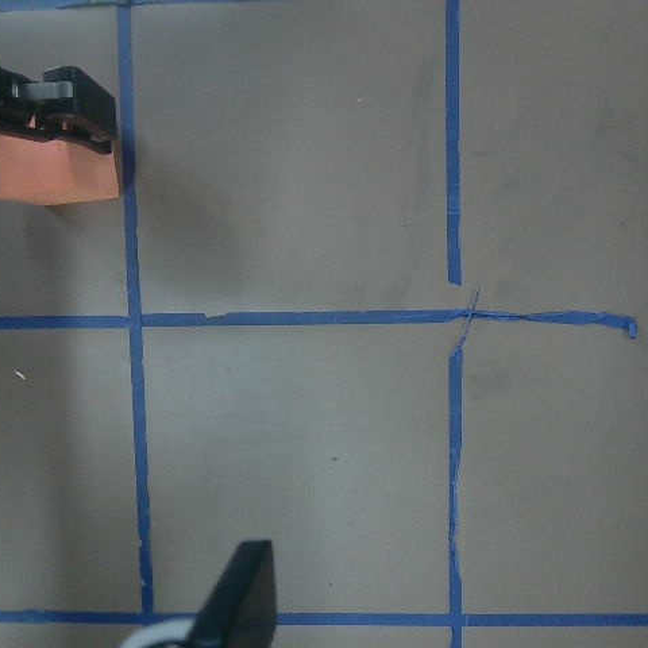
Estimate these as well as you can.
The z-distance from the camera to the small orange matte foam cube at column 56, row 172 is 16.2 in.
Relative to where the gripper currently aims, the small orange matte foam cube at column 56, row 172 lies 9.9 in to the left and 5.2 in up.
